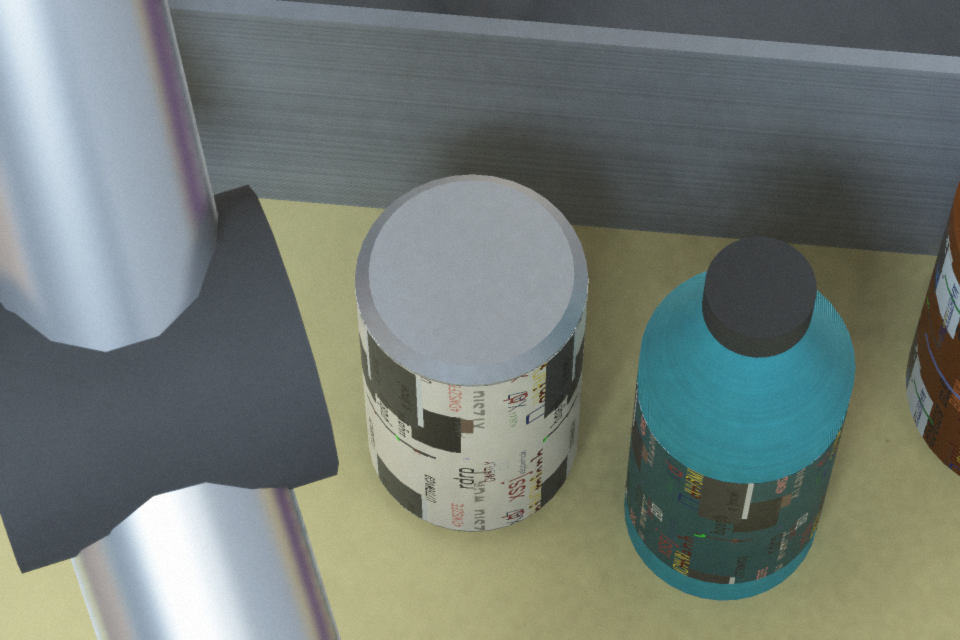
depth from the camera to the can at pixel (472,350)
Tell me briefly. 91.2 centimetres, roughly.
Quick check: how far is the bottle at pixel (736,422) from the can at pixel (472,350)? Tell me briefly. That's roughly 7.6 centimetres.
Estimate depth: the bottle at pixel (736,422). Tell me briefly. About 89.9 centimetres from the camera.
